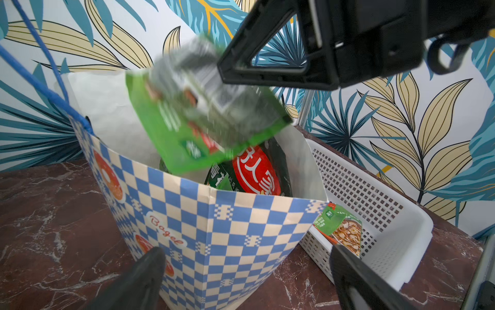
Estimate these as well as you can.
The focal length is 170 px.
Give the lateral move that would center the gripper on the bag at (x=214, y=227).
A) 2.2 centimeters left
B) 2.2 centimeters right
A
fingertips to the dark packet at (x=257, y=174) under 6 centimeters?
A) No
B) Yes
A
How far must the jaws travel forward to reach the level of the bag at (x=214, y=227)?
A) 2.2 centimeters
B) 4.6 centimeters
A
